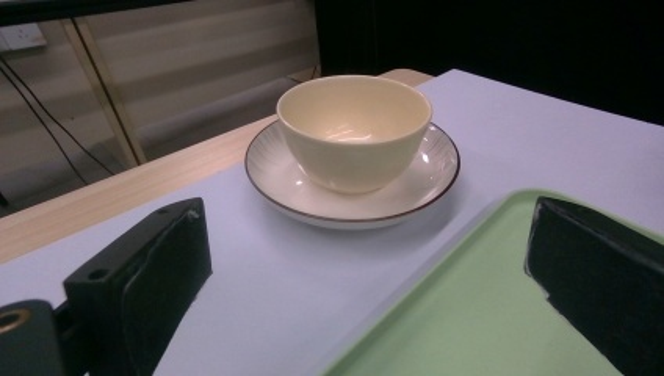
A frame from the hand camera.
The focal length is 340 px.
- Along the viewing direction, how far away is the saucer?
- approx. 27.0 cm
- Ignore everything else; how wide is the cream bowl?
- approx. 9.6 cm
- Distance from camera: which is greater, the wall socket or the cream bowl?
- the wall socket
